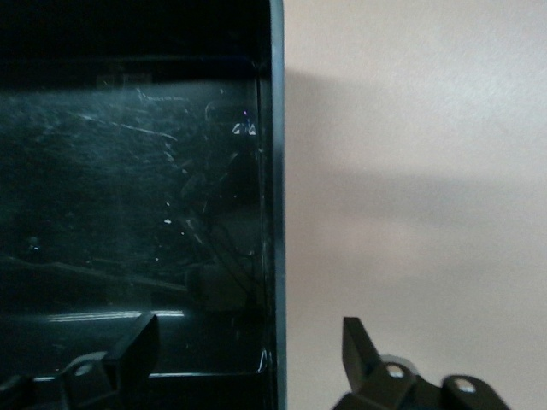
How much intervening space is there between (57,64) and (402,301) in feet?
0.878

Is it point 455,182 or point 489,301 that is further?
point 489,301

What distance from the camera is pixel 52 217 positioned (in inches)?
8.38

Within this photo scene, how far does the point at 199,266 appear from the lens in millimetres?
223

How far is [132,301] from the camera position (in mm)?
228

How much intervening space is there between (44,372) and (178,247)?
136 mm

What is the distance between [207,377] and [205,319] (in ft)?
0.147

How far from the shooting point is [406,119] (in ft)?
0.665

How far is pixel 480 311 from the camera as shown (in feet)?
0.784

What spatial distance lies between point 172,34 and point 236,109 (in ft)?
0.170

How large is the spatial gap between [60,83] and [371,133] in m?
0.188

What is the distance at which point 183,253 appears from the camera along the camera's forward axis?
0.221 metres

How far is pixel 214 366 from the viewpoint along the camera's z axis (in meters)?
0.240

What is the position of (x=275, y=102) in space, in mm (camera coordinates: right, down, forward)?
(0, -31, 98)

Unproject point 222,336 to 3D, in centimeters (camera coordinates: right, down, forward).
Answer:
(-3.8, 9.3, 23.5)

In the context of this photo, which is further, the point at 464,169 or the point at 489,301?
the point at 489,301

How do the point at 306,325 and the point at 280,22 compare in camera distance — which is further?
the point at 306,325

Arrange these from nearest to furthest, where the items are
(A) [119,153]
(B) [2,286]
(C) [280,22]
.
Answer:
1. (C) [280,22]
2. (A) [119,153]
3. (B) [2,286]

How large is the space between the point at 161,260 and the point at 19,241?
0.094 m

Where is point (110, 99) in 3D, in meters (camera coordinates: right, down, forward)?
(-0.098, -0.063, 0.195)

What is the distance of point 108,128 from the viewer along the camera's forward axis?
0.199 meters

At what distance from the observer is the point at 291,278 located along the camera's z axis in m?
0.228

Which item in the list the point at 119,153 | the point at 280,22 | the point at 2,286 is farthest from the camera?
the point at 2,286
